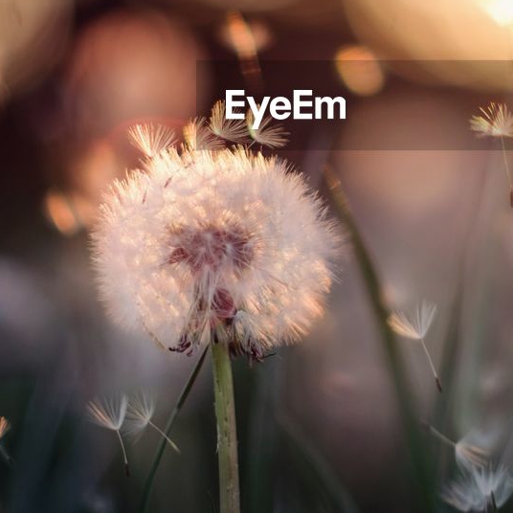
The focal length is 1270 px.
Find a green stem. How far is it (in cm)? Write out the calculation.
Pixel: (387, 341)
Edge pixels: (330, 168), (431, 504)
Apparent size = √((431 − 330)² + (504 − 168)²) = 351 px
True size ≈ 6.6 cm
Depth = focal length × true size ÷ apparent size = 1270 × 6.6 ÷ 351 = 23.9 cm
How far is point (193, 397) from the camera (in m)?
0.265
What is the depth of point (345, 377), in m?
0.281
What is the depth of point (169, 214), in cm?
21.7
